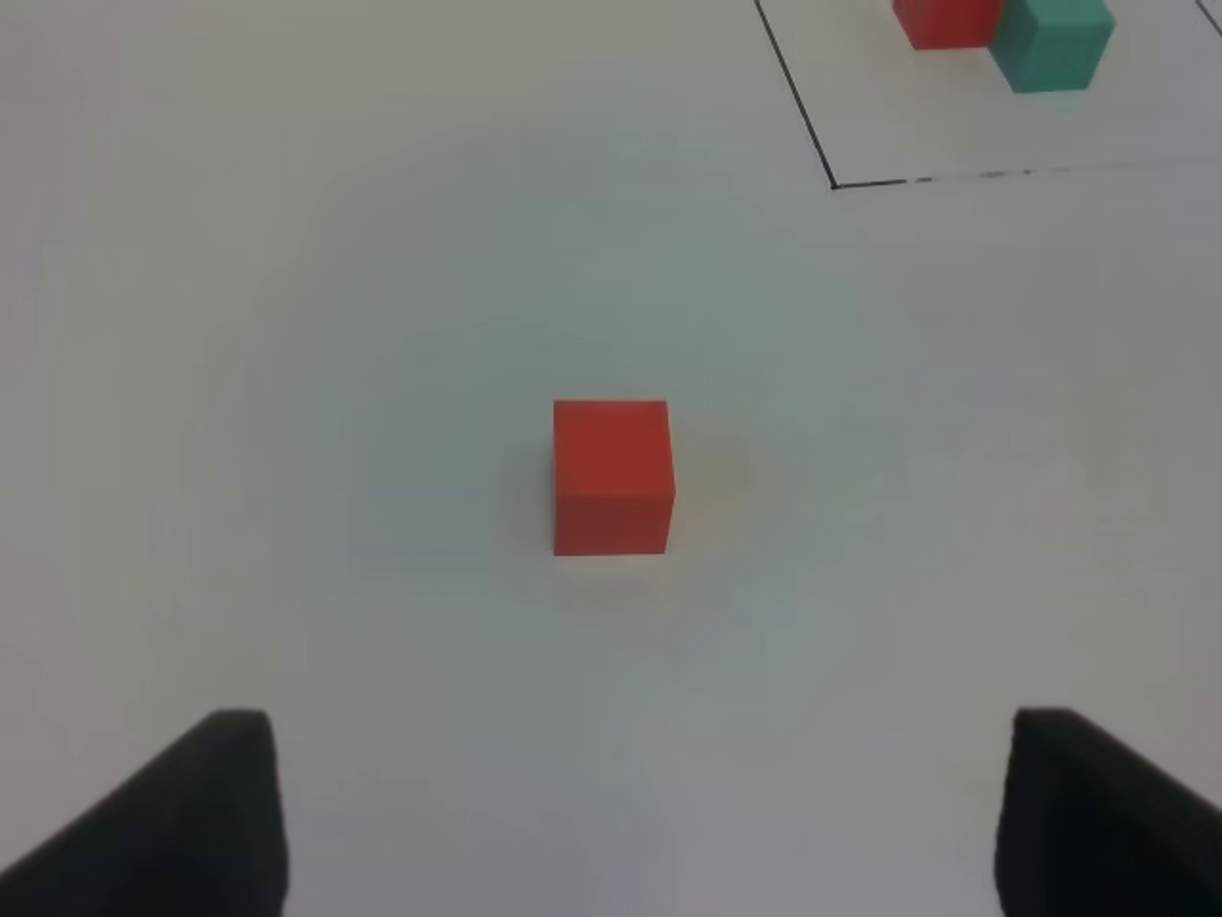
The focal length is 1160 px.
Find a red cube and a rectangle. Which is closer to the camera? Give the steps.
Red cube: pixel (613, 478), depth: about 35.6 cm
Rectangle: pixel (839, 176), depth: about 49.4 cm
Depths: 35.6 < 49.4
Closer: red cube
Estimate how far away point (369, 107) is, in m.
0.51
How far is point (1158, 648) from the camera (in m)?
0.37
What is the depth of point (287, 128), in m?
0.50
